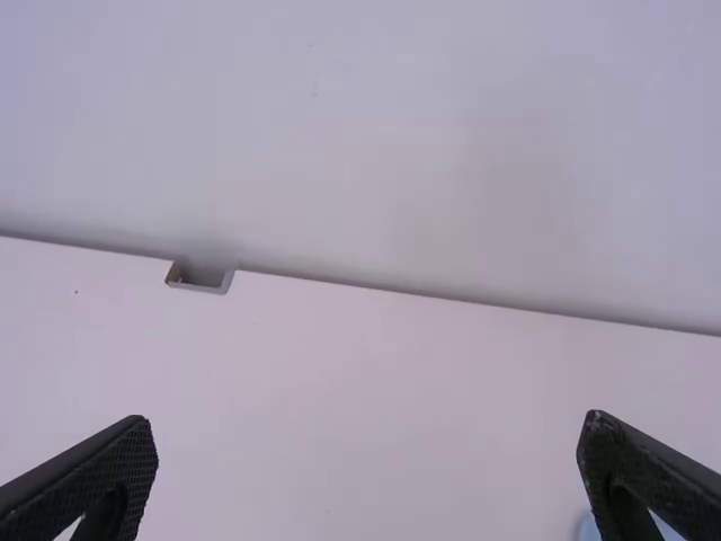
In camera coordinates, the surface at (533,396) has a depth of 39.2 centimeters.
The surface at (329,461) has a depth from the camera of 35.0 centimeters.
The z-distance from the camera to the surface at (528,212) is 36.8 centimeters.
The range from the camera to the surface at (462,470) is 35.2 centimeters.
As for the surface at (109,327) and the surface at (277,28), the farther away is the surface at (109,327).
